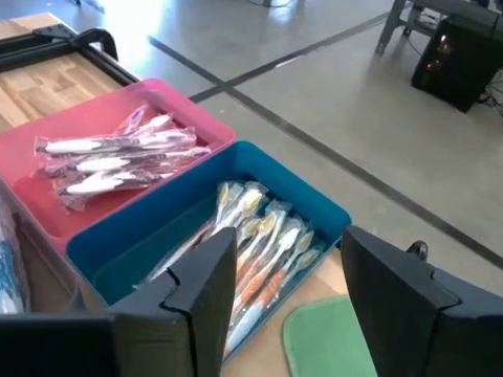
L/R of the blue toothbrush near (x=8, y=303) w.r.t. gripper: left
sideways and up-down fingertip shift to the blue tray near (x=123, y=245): left: 17.1 centimetres, then down: 14.3 centimetres
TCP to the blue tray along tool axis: 24.1 centimetres
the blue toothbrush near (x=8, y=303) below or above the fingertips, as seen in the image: below
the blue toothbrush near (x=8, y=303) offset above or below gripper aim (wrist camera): down: 14.6 centimetres
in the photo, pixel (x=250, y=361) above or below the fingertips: below
